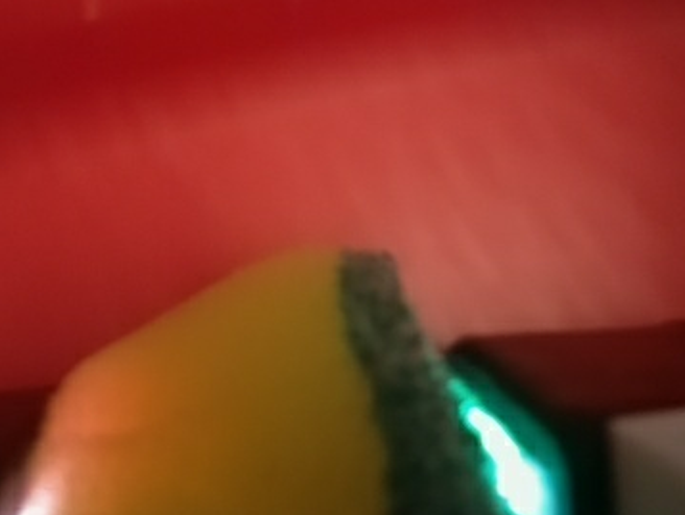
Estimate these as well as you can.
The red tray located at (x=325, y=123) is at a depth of 8.8 cm.
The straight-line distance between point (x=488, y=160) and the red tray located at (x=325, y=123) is 2.3 cm.
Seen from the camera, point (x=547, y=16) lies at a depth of 8.8 cm.
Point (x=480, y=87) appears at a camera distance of 8.8 cm.
